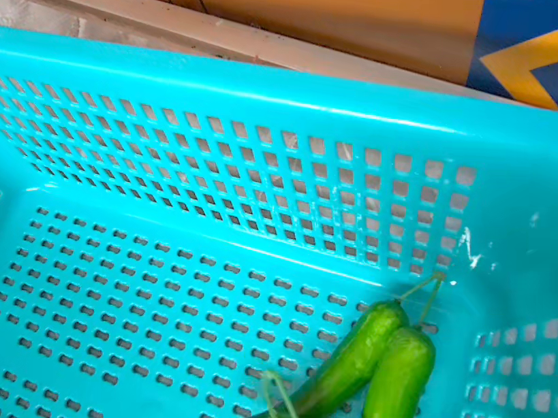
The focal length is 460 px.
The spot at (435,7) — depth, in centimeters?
24.9 cm.
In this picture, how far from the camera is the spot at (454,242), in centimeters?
18.3 cm.
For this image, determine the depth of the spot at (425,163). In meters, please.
0.156 m.
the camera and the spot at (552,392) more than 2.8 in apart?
Yep.
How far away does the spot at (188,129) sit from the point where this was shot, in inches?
7.6 in.
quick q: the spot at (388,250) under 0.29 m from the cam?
Yep.
